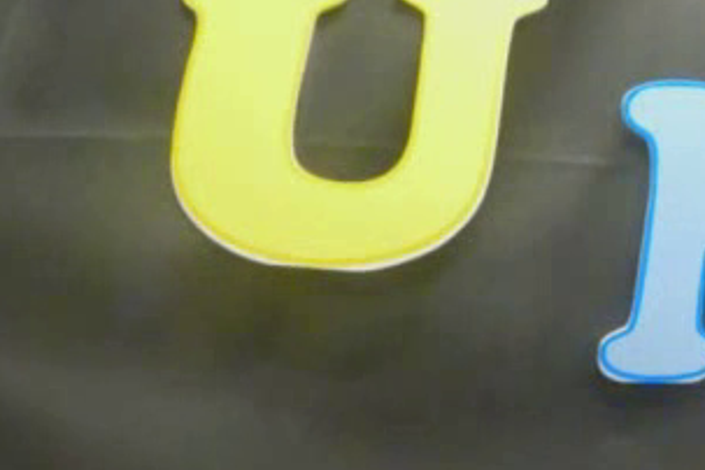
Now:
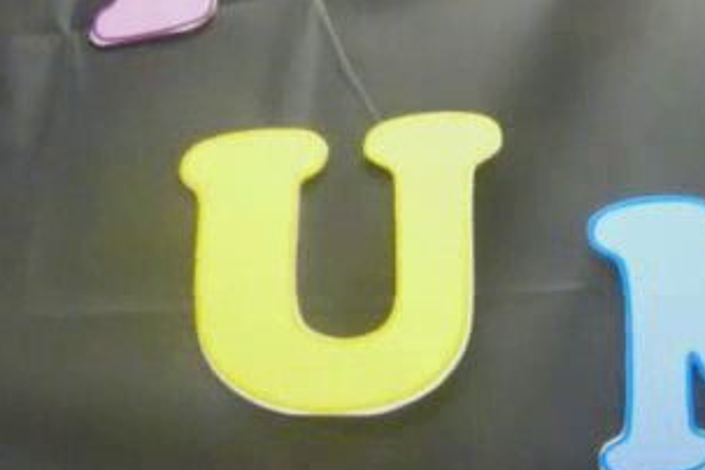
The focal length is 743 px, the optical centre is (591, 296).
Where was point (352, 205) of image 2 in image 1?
[372, 43]
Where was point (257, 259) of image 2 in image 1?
[255, 87]
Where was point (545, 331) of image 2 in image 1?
[558, 205]
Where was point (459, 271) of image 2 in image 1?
[483, 123]
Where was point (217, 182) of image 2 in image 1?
[223, 5]
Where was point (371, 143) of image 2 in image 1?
out of view
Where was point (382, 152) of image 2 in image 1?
out of view
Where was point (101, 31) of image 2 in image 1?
out of view
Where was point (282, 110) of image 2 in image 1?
out of view
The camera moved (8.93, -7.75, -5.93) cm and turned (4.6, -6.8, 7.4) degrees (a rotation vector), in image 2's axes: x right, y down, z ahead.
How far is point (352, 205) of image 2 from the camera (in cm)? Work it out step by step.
Match in image 1: (372, 43)
Lens distortion: too large to triangulate
Depth by eye ≈ 73.9 cm
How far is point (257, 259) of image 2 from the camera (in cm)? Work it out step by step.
Match in image 1: (255, 87)
Lens distortion: too large to triangulate
Depth by eye ≈ 72.1 cm
